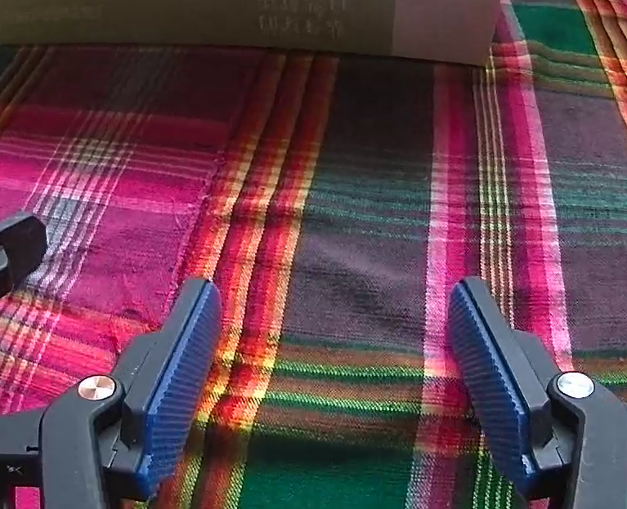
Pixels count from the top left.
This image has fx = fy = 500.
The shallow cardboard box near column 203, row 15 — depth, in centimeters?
17cm.
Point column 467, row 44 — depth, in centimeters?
16cm.
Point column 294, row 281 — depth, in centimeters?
13cm.
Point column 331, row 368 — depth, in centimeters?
12cm.
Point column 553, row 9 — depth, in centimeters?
20cm.
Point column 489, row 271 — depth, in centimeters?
13cm.
